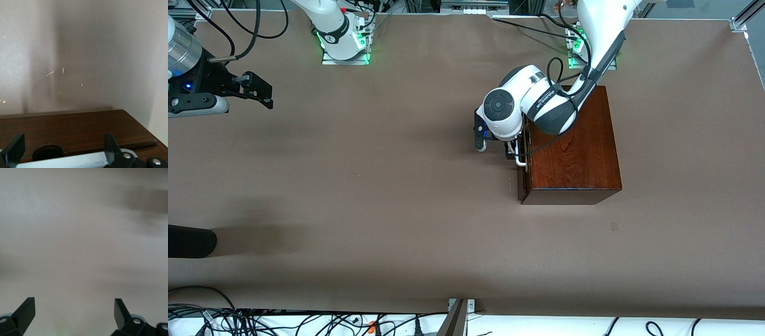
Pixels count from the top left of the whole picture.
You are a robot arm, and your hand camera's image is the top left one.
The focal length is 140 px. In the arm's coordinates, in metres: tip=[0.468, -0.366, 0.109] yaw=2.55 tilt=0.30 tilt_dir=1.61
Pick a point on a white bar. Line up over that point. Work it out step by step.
White bar: at (75, 161)
Going straight down, the gripper lands at: (64, 136)
Gap right in the image ≈ 0.006 m
Gap up in the image ≈ 0.000 m
Image right, in the arm's axes = (cos(yaw), sin(yaw)) = (cos(2.55), sin(2.55)) = (-0.830, 0.558)
Image up, in the arm's axes = (-sin(yaw), cos(yaw)) = (-0.558, -0.830)
Move = gap right × image right + gap up × image up = 0.006 × (-0.830, 0.558) + 0.000 × (-0.558, -0.830) = (-0.005, 0.003) m
Goal = tip + move = (0.468, -0.366) + (-0.005, 0.003) = (0.463, -0.363) m
Length of the move = √((-0.005)² + 0.003²) = 0.006 m
Lined up to begin with (within 0.02 m)? 0.006 < 0.02, so yes
